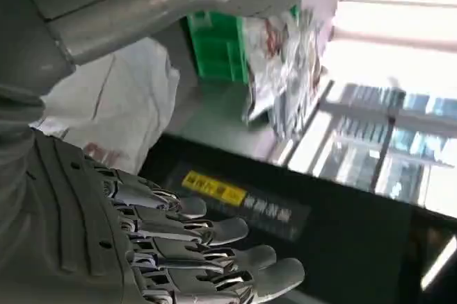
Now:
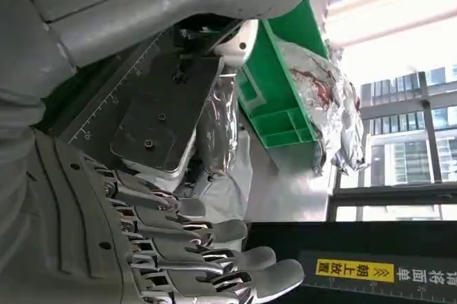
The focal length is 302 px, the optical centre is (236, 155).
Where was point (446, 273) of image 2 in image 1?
[280, 209]
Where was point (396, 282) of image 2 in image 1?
[240, 206]
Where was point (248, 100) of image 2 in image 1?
[196, 18]
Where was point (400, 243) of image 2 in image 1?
[261, 179]
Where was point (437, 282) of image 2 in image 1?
[270, 213]
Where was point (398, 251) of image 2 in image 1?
[255, 184]
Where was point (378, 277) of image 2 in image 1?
[228, 198]
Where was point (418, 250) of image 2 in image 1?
[271, 187]
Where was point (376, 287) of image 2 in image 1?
[223, 205]
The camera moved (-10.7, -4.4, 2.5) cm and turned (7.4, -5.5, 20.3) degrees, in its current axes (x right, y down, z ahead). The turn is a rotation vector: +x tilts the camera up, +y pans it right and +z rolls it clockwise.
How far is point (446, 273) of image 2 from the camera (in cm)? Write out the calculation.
Match in image 1: (280, 209)
Lens distortion: small
Without the rotation = (280, 209) rotated by (-7.4, 5.5, -20.3) degrees = (335, 226)
Shift in x = 335 - 446 = -111 px
Pixels from centre = 335 - 236 = 99 px
Depth = (focal length * move right - pixels from centre * move ahead) / shift = (302 * (-10.7) - 99 * 2.5) / (-111) = (-3231.4 - 247.5) / (-111) = -3478.9 / (-111) = 31.3 cm
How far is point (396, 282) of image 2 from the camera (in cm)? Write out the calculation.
Match in image 1: (240, 206)
Lens distortion: small
Without the rotation = (240, 206) rotated by (-7.4, 5.5, -20.3) degrees = (294, 237)
Shift in x = 294 - 396 = -102 px
Pixels from centre = 294 - 236 = 58 px
Depth = (focal length * move right - pixels from centre * move ahead) / shift = (302 * (-10.7) - 58 * 2.5) / (-102) = (-3231.4 - 145) / (-102) = -3376.4 / (-102) = 33.1 cm
